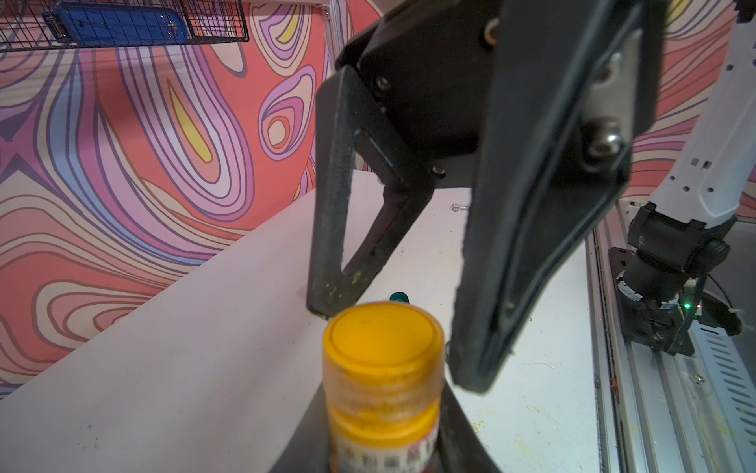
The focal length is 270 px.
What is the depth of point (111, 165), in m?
0.44
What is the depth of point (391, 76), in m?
0.09
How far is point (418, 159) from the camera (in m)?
0.12
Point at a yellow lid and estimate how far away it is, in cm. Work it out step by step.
Position in the image: (384, 339)
Opposite edges: (383, 302), (383, 421)
Apparent size = 421 - 302 = 119 px
Actual size ~ 3.0 cm
Distance = focal length * actual size / apparent size = 270 * 3.0 / 119 = 6.8 cm
